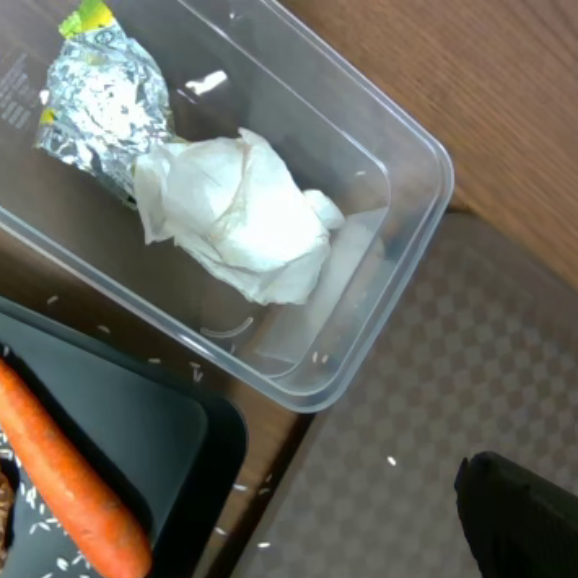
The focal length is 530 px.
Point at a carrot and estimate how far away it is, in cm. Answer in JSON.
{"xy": [100, 523], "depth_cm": 25.3}
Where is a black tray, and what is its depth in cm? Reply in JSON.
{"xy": [157, 432], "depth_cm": 28.8}
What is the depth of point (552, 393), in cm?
36.0
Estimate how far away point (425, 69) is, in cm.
34.5
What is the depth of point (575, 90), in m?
0.379
